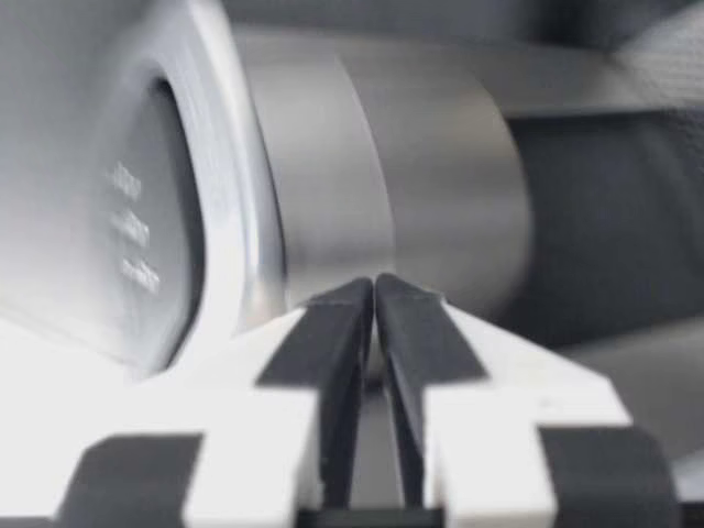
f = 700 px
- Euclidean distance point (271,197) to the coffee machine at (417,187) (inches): 1.7
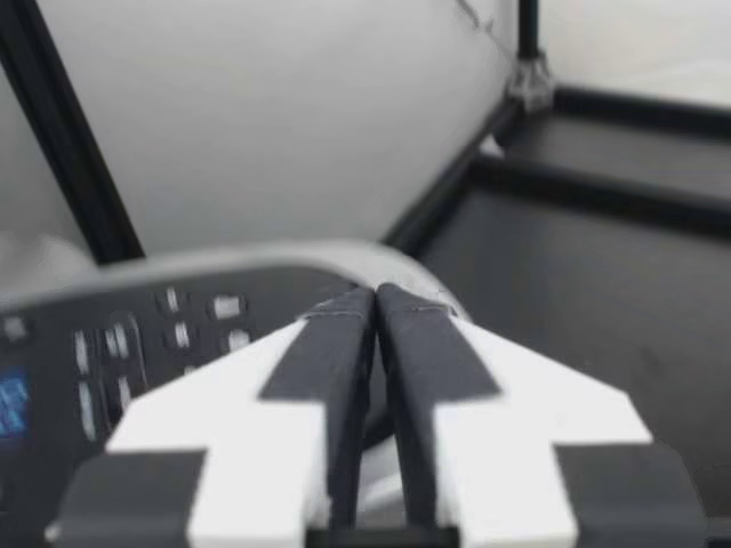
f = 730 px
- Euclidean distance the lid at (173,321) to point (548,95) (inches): 25.8
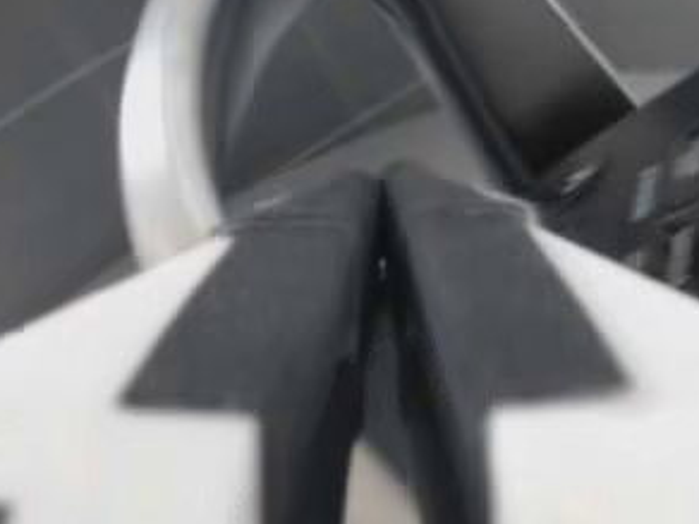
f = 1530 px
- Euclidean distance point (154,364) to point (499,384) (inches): 0.7
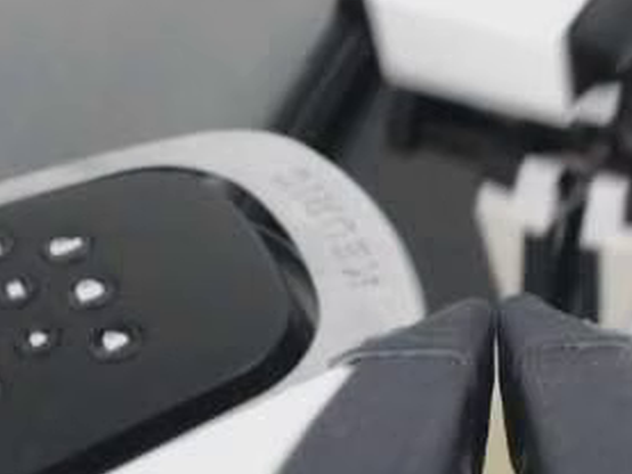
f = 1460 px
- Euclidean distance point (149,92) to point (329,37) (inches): 5.3
